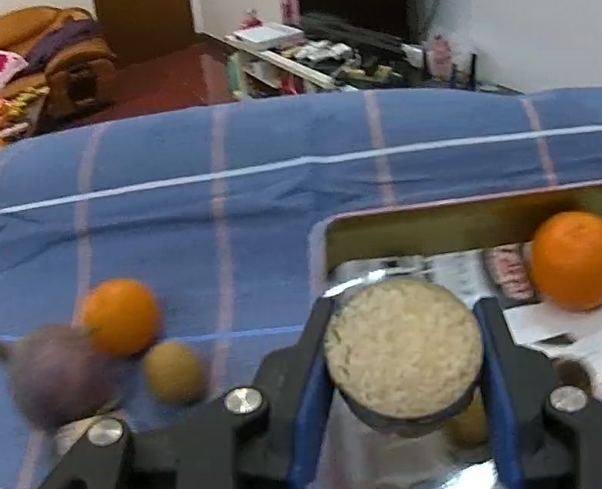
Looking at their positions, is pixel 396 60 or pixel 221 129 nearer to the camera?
pixel 221 129

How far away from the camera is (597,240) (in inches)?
6.89

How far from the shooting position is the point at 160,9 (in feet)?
12.511

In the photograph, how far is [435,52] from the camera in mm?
1293

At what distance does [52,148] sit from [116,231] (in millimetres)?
90

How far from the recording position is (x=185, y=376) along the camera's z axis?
18.6cm

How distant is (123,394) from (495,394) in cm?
17.5

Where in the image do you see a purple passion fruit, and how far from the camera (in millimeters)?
(53, 381), 163 millimeters

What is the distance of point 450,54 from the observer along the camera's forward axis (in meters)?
1.288

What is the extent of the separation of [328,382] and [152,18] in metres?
4.481

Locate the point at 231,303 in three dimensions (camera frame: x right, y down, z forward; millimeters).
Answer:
(-36, 30, 236)

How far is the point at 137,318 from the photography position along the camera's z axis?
0.210 meters

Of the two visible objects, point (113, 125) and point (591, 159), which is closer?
point (591, 159)

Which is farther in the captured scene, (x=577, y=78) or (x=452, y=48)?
(x=452, y=48)

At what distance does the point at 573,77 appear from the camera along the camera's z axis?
1.037 meters

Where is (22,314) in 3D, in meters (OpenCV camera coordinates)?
(-0.171, 0.046, 0.246)

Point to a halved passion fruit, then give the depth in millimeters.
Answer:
[404, 354], 94 millimeters

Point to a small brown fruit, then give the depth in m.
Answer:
[174, 369], 0.186 m

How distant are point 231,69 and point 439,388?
8.563ft

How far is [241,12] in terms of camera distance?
3.008 metres
